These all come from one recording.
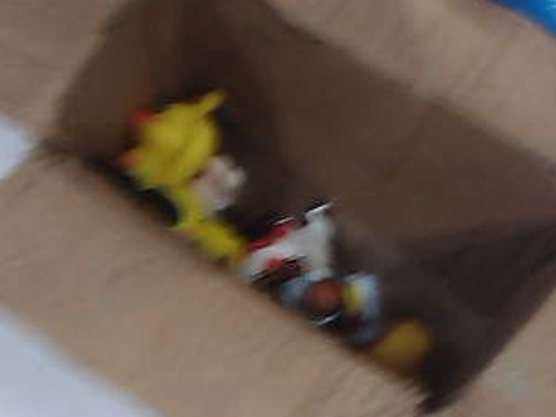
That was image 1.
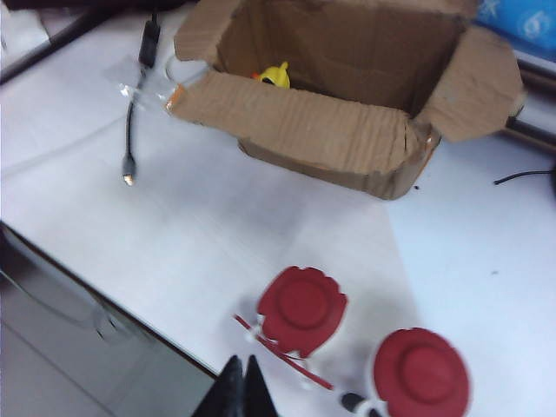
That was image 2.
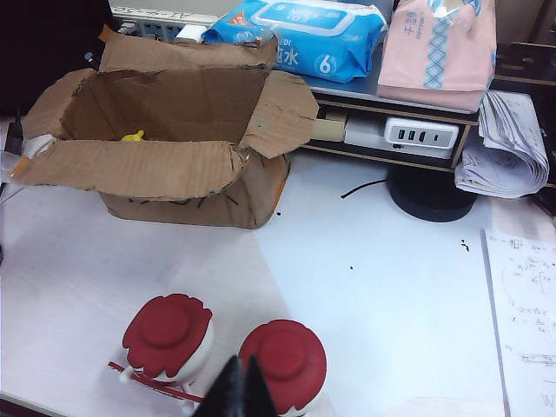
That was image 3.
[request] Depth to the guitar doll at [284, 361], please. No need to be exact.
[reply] Along the camera's viewing axis, the guitar doll at [284, 361] is 0.27 meters out.
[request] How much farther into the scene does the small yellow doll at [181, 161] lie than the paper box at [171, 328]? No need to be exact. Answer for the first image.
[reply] Compared with the paper box at [171, 328], the small yellow doll at [181, 161] is farther from the lens by 0.10 meters.
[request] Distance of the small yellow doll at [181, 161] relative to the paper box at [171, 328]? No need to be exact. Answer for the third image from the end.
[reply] The segment joining the paper box at [171, 328] and the small yellow doll at [181, 161] has a length of 0.12 meters.
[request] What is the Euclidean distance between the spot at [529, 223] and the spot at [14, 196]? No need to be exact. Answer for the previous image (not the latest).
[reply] The spot at [529, 223] and the spot at [14, 196] sit about 0.54 meters from each other.
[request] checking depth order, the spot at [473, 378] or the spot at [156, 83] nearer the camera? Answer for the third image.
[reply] From the camera's viewpoint, the closer of the spot at [473, 378] and the spot at [156, 83] is the spot at [473, 378].
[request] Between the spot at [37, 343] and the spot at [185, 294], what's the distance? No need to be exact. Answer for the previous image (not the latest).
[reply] The Euclidean distance from the spot at [37, 343] to the spot at [185, 294] measures 0.95 meters.
